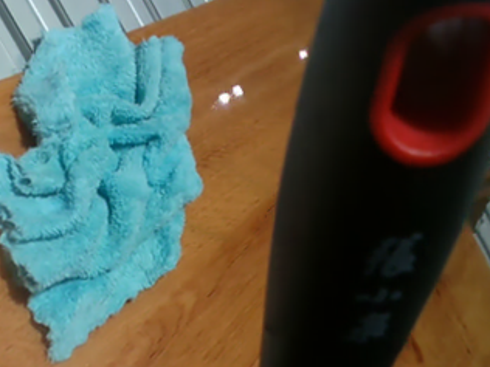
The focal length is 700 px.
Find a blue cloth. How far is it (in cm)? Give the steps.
Location: (87, 200)
Endpoints: (41, 42), (155, 283)
Size in the image = √((155 − 41)² + (283 − 42)²) = 267 px
Physical size ≈ 17.2 cm
Distance from the camera = focal length × physical size ÷ size in the image = 700 × 17.2 ÷ 267 = 45.1 cm
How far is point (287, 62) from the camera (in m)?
0.653
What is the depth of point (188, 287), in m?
0.493
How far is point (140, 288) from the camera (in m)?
0.459
